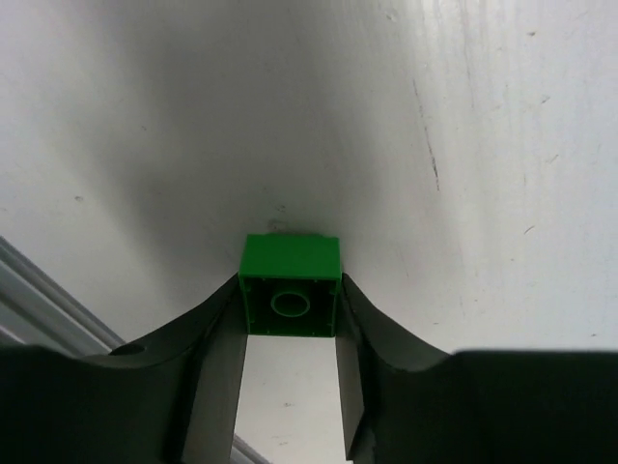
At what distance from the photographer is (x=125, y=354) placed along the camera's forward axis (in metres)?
0.068

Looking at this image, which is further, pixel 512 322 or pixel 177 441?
pixel 512 322

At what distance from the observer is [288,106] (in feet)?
0.345

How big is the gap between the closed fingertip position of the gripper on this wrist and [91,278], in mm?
84

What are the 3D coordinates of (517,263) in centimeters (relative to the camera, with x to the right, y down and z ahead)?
(7.8, 1.0, 14.2)

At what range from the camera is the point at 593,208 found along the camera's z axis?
0.408ft

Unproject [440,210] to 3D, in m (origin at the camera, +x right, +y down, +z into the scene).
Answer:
(0.044, -0.009, 0.127)

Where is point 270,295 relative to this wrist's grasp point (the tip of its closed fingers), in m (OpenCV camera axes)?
(-0.007, 0.004, -0.014)

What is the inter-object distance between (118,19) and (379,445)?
0.365 feet

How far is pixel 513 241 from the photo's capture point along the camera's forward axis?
0.442 ft

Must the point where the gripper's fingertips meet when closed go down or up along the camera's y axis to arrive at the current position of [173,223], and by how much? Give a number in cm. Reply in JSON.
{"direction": "up", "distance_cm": 2.2}

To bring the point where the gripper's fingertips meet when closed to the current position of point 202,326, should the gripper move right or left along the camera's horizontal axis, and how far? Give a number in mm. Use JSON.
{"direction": "left", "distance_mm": 19}

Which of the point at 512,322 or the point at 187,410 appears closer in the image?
the point at 187,410

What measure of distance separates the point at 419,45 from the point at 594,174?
0.071 meters

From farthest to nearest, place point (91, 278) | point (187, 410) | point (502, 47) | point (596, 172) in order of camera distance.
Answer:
point (91, 278) → point (596, 172) → point (502, 47) → point (187, 410)

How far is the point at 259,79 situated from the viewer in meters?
0.101

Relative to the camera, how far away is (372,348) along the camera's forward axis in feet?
0.245

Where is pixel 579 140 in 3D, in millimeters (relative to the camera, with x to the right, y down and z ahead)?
(79, -28, 109)

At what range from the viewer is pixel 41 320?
0.173m

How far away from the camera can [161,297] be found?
161 mm

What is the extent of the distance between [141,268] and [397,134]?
0.109m

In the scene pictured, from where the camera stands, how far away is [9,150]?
117 millimetres

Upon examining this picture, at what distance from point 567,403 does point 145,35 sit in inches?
4.32

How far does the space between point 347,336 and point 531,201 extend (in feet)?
0.254

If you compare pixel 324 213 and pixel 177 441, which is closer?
pixel 177 441

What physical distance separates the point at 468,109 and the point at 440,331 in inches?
4.06

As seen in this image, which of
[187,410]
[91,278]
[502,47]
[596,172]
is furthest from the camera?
[91,278]
